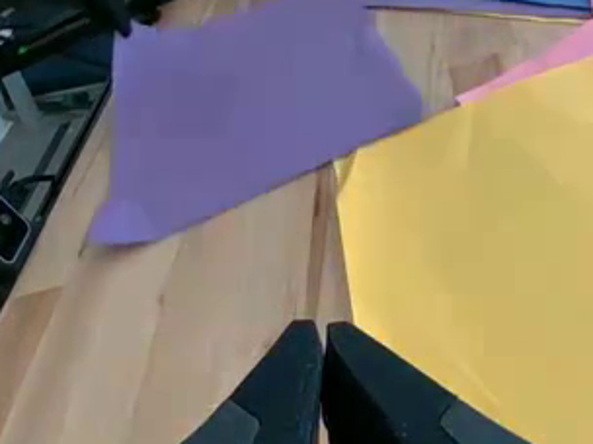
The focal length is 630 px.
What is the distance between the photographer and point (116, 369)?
0.332 meters

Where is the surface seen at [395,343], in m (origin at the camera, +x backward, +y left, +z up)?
(-0.271, -0.042, -0.052)

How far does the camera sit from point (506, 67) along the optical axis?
0.384 m

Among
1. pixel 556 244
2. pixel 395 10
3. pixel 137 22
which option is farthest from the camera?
pixel 137 22

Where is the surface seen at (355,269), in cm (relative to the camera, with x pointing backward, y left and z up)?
(-31.3, -2.9, -2.4)

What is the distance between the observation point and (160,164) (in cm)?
47.6

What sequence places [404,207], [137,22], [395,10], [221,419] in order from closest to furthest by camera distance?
1. [221,419]
2. [404,207]
3. [395,10]
4. [137,22]

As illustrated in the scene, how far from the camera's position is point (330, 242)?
335 mm

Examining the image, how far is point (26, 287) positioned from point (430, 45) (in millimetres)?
323

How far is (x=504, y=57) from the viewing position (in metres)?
0.391

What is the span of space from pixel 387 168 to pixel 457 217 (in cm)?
6.3

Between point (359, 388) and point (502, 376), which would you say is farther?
point (502, 376)

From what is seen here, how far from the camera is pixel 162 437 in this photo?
0.936ft

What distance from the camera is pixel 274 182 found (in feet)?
1.304

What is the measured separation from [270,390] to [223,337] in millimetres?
246

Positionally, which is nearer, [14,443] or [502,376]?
[502,376]

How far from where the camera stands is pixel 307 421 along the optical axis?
0.068m

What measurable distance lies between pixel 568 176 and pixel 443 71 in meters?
0.135

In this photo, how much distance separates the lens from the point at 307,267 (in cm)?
32.8

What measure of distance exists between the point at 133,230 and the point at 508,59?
0.858 ft

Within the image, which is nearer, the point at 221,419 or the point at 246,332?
the point at 221,419

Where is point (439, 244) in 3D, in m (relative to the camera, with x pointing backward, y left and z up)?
(-0.303, -0.068, -0.011)

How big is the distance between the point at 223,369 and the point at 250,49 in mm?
341
